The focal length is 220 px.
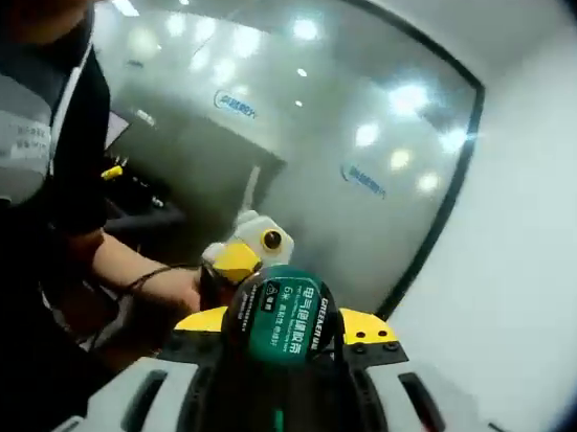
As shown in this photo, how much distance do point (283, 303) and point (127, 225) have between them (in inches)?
24.22

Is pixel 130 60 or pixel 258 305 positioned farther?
pixel 130 60

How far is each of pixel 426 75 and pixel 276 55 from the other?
2.583 feet

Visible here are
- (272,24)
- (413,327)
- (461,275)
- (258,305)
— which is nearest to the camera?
(258,305)

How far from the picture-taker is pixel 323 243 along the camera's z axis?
91.4cm

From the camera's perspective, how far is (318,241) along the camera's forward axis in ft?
2.997

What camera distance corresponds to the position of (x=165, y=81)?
33.43 inches

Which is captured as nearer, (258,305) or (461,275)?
(258,305)

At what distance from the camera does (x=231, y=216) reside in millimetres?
916

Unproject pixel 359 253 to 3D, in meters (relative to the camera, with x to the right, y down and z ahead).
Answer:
(0.306, 0.163, 0.914)

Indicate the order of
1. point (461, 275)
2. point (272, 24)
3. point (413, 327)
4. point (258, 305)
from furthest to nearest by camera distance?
point (272, 24) → point (413, 327) → point (461, 275) → point (258, 305)

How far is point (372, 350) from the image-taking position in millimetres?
68

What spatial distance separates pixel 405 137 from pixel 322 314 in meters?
1.011

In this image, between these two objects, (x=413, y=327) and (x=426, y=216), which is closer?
(x=413, y=327)

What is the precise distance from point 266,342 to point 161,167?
104.0 cm

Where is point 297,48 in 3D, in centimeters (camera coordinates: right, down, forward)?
(4.8, -78.5, 82.6)

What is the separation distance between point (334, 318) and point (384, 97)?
1.044 metres

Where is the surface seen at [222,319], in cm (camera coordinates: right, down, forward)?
(-3.0, 4.7, 9.0)

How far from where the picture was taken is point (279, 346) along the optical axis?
78mm

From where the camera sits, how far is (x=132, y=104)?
862 millimetres

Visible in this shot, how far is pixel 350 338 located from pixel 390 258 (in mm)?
953

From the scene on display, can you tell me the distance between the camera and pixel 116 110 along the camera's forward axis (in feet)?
2.841

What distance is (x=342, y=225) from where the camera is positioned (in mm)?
904
